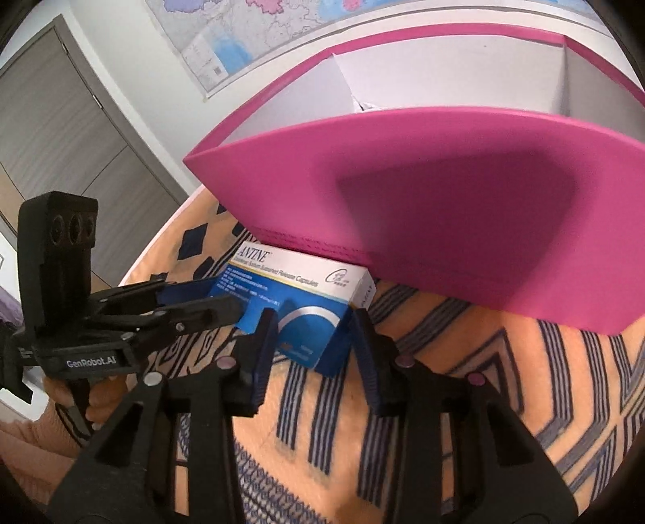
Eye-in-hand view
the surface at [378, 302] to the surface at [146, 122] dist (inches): 55
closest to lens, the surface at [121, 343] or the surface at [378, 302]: surface at [121, 343]
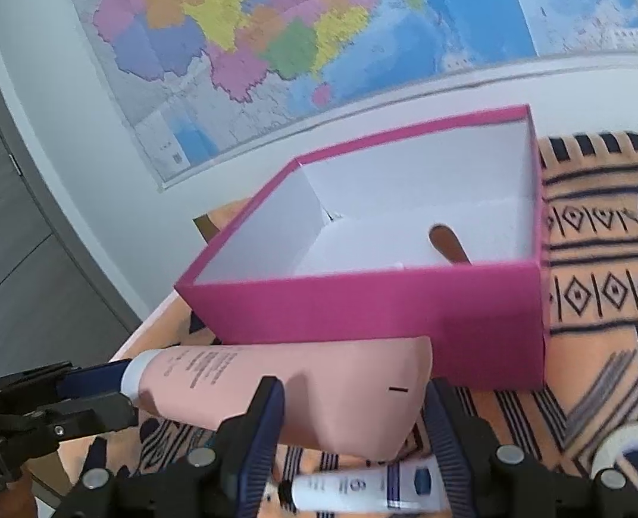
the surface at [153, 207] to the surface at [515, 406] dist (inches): 36
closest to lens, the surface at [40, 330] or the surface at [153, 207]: surface at [153, 207]
